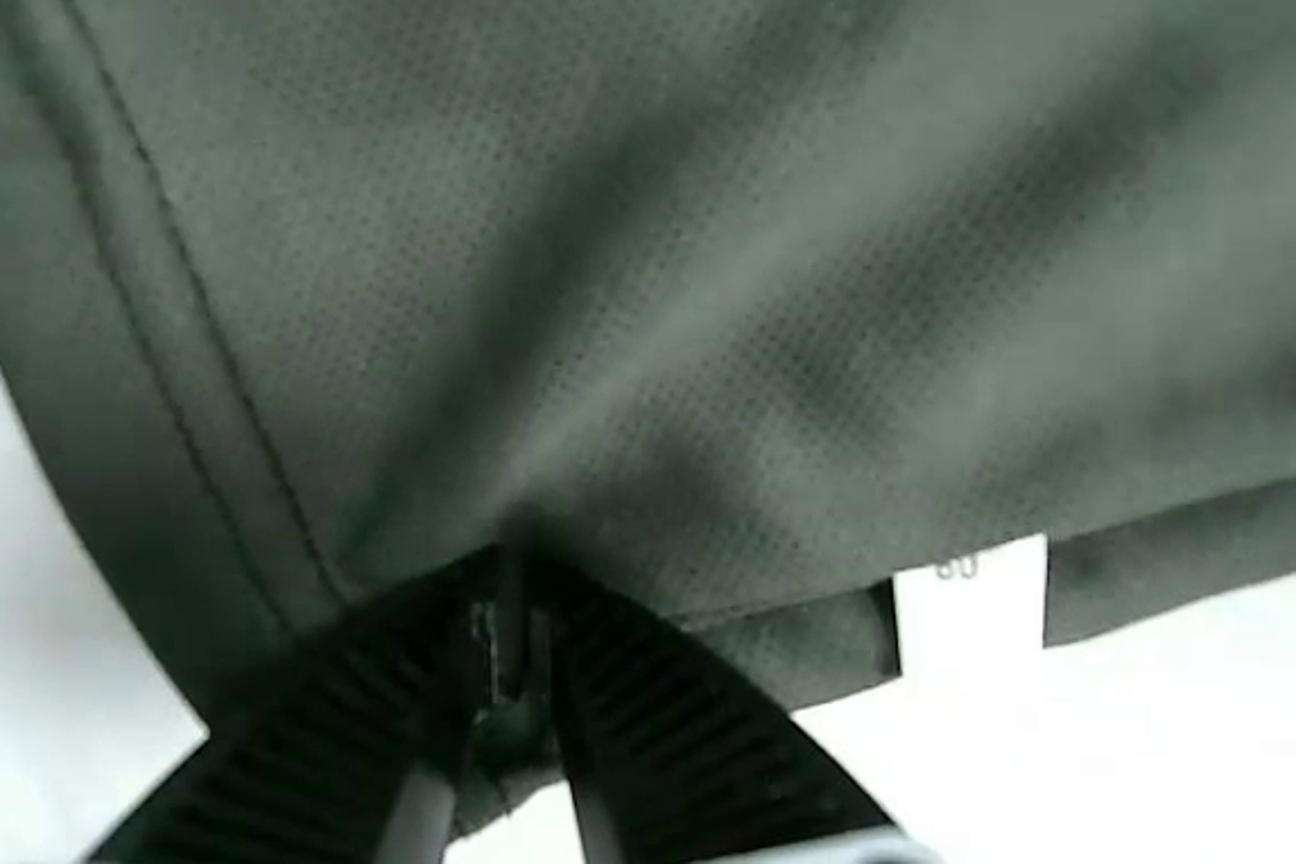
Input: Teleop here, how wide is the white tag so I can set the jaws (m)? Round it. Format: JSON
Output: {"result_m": 0.02}
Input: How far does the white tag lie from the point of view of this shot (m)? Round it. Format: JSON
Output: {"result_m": 0.13}
